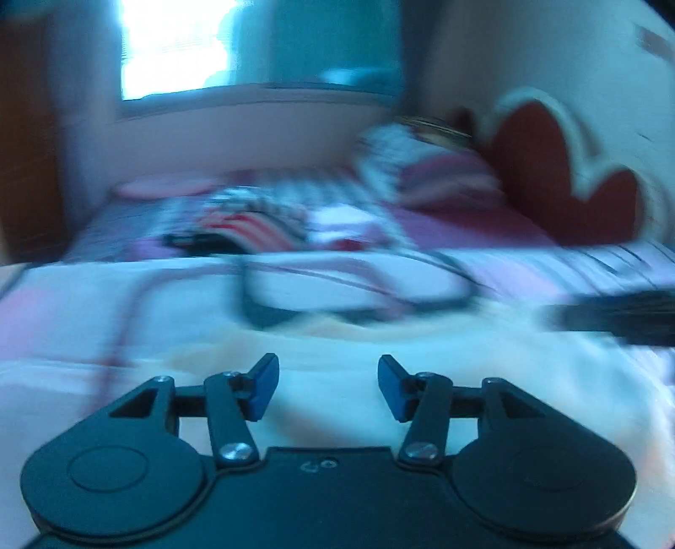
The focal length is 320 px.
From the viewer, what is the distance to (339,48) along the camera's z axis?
1.455m

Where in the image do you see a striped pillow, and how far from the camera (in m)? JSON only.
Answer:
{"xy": [426, 177], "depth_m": 1.171}

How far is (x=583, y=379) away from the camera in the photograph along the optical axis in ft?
0.633

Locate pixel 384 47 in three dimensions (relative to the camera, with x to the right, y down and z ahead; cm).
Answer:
(34.0, -147.7, 150.6)

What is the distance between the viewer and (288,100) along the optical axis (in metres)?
1.466

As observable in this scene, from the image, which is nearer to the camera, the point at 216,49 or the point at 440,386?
the point at 440,386

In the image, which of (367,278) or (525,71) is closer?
(367,278)

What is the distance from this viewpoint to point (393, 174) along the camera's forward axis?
1256 mm

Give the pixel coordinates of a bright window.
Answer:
(177, 46)

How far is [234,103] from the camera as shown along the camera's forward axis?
1.401 meters

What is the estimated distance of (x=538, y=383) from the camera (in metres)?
0.194

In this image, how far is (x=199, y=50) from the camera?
129.1 cm

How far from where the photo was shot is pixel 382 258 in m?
0.331

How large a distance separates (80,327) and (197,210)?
1.022 metres

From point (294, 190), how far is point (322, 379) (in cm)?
123.7

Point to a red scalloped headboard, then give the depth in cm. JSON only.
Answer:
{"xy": [548, 169], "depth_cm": 104.3}

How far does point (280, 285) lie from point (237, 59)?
67.87 inches

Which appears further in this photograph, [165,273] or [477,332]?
[165,273]

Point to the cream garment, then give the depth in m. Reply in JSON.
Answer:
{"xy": [337, 363], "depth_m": 0.210}

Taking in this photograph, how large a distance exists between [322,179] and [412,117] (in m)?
0.598

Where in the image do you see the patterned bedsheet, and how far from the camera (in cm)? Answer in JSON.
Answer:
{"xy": [63, 312], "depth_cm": 21.6}

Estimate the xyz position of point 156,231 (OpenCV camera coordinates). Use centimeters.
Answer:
(-60.9, -19.3, 97.5)
